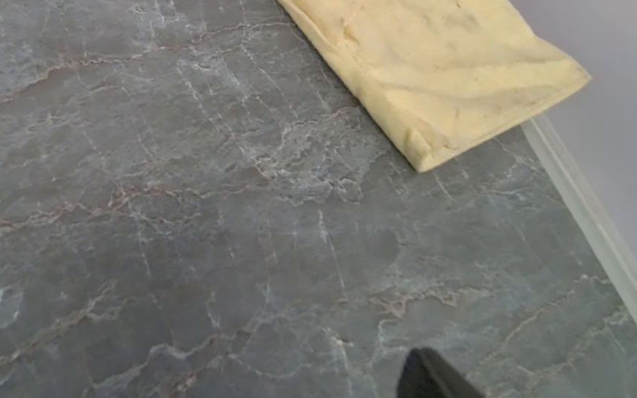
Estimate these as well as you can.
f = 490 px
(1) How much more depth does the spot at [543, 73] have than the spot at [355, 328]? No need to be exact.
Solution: roughly 3 inches
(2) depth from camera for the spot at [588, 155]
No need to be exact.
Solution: roughly 13 inches
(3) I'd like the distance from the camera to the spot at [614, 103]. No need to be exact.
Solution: roughly 13 inches
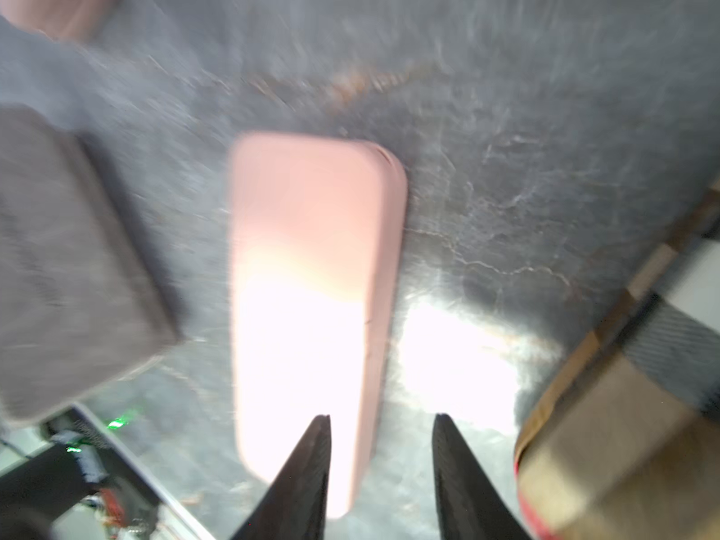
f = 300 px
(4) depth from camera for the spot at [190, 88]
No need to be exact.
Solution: roughly 7 inches
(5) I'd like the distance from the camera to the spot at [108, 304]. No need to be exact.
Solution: roughly 8 inches
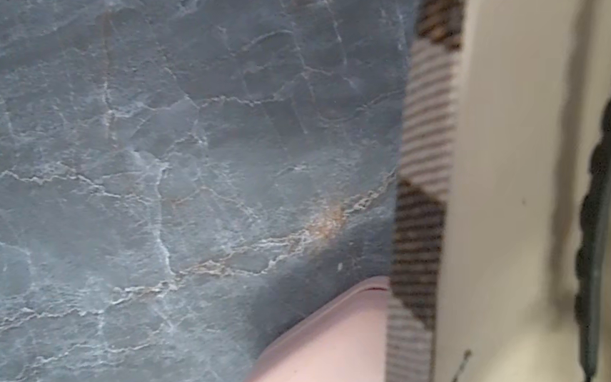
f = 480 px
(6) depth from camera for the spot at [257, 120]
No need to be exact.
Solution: roughly 7 inches
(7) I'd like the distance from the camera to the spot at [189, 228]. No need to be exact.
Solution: roughly 7 inches
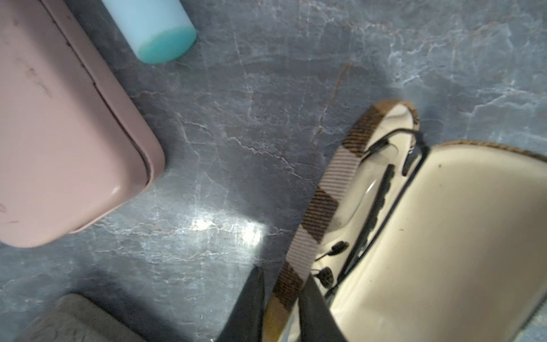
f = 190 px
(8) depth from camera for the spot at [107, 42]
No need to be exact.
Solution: roughly 4 inches
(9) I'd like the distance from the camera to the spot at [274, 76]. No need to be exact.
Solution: roughly 4 inches
